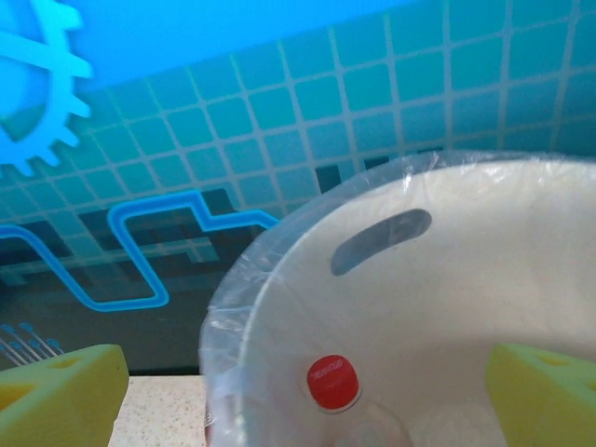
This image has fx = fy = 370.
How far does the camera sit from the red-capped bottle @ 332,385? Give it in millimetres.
211 millimetres, roughly.

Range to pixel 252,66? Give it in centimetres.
Estimated at 27.2 centimetres.

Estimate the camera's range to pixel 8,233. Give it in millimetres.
Estimated at 415 millimetres.

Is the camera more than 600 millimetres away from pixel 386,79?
no

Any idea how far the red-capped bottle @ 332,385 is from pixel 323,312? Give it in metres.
approx 0.054 metres

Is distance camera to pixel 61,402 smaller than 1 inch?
no

